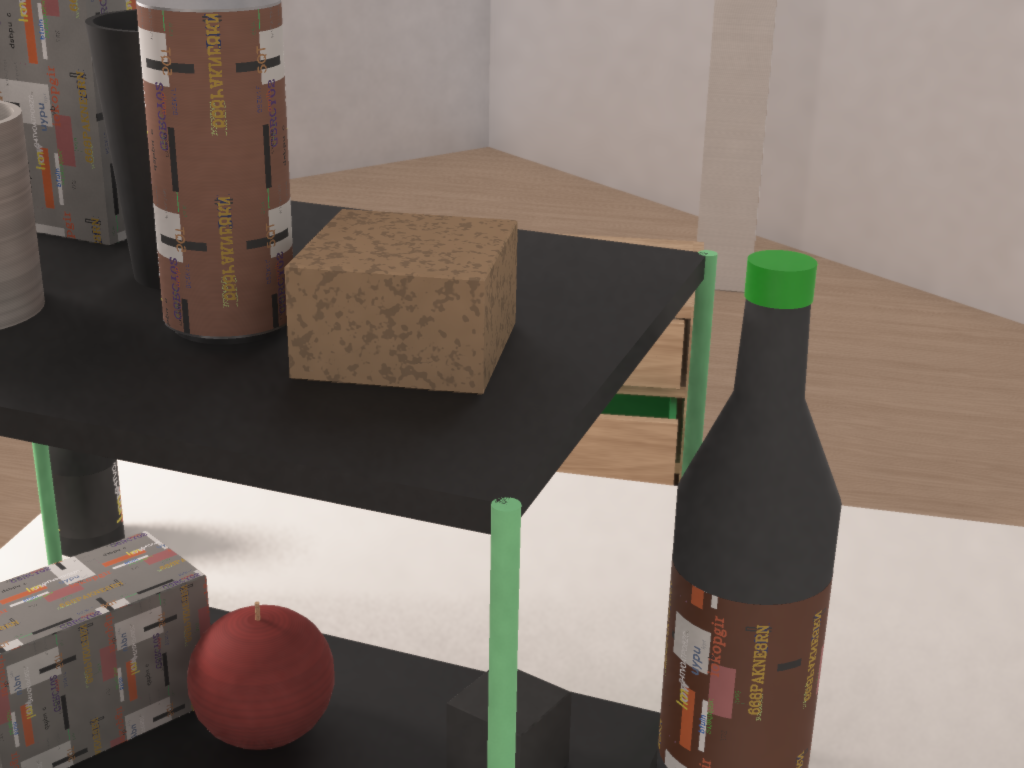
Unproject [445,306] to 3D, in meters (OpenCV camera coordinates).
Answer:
(-0.024, -0.028, 0.496)

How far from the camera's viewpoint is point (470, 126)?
4549mm

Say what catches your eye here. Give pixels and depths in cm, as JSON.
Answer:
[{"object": "box", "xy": [402, 301], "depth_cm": 49.8}, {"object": "cube", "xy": [533, 724], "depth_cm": 69.2}]

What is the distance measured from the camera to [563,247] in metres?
0.674

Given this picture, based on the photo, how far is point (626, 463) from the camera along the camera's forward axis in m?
1.664

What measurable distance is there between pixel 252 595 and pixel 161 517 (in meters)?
0.132

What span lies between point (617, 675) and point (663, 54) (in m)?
3.253

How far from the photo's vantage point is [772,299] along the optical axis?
0.595m

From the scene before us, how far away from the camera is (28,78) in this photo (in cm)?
64.7

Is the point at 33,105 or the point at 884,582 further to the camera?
the point at 884,582

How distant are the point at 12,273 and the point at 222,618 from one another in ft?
0.828

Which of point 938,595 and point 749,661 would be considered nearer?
point 749,661

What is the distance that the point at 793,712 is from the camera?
65.7cm

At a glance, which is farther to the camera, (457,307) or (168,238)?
(168,238)

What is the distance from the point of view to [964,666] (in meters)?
0.847

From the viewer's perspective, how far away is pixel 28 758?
2.318ft

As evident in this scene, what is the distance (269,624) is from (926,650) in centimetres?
41.0

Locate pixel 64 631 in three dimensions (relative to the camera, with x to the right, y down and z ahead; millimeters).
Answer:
(-225, 125, 698)
